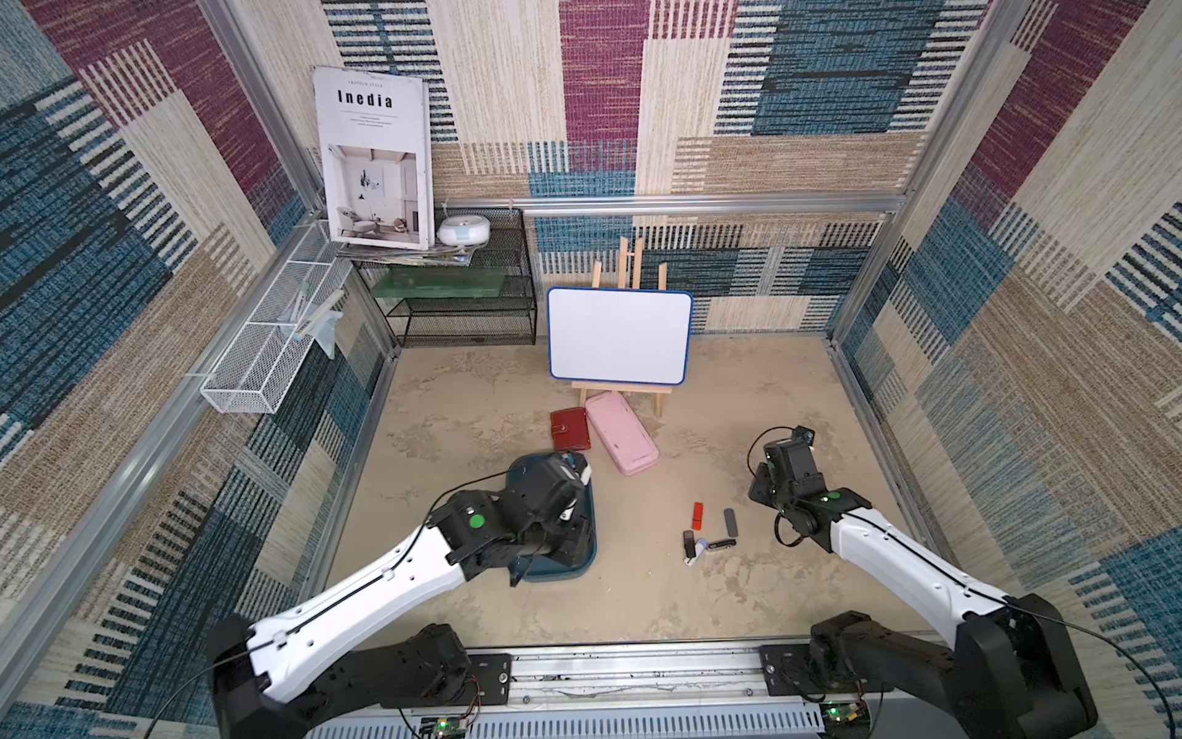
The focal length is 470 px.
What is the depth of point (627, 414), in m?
1.053
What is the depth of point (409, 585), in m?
0.446
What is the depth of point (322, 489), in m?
0.960
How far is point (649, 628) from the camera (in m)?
0.803
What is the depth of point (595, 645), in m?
0.789
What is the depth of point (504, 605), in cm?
83.0
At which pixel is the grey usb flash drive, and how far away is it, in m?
(729, 513), 0.929 m
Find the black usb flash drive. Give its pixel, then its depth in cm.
(687, 536), 89.5 cm
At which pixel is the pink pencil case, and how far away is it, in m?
(628, 443), 1.000 m
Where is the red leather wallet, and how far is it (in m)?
(570, 432), 1.032 m
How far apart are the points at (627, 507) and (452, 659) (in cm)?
43.2
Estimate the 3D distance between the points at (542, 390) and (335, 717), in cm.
72.3
